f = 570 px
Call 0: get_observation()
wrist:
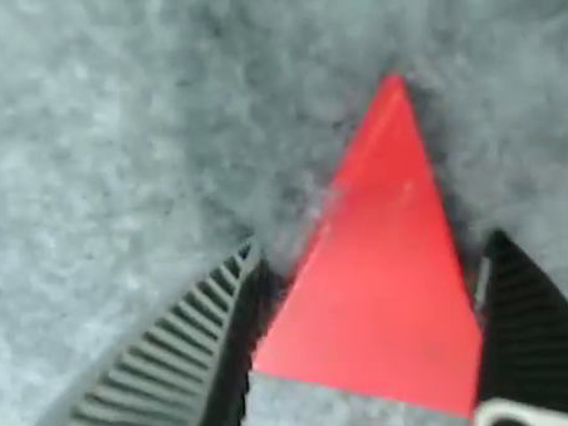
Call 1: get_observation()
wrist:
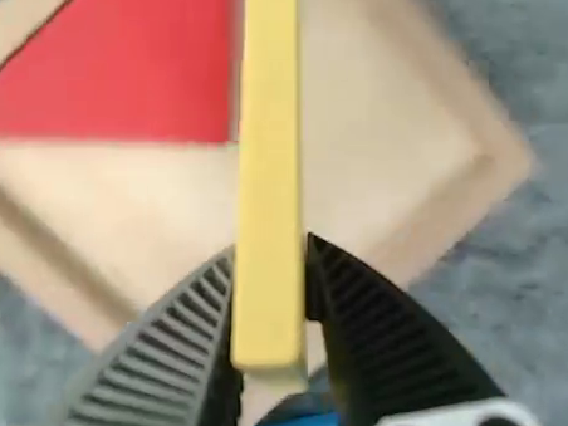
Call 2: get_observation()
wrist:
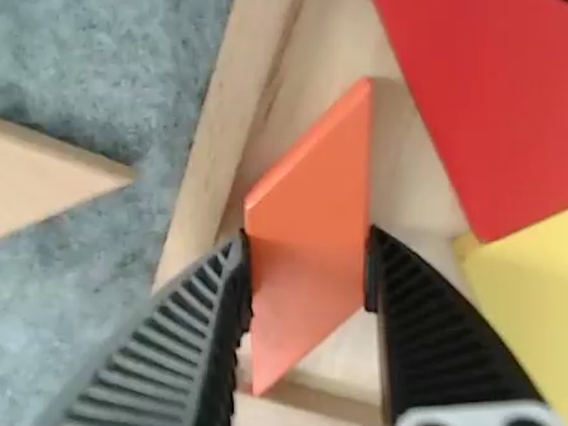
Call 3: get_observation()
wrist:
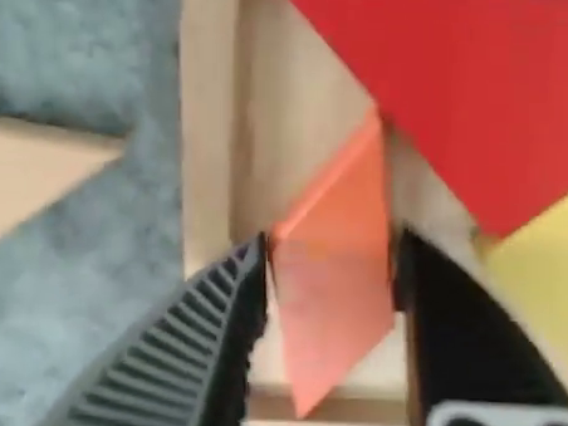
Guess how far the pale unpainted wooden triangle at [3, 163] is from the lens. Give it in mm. 115mm
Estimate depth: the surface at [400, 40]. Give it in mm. 104mm
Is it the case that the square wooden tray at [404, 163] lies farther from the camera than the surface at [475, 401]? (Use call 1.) yes
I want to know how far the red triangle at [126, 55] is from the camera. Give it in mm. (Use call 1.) 140mm
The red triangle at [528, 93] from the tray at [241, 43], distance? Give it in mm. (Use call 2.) 57mm
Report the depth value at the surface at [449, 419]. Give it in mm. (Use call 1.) 76mm
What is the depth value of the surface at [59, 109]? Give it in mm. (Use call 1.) 142mm
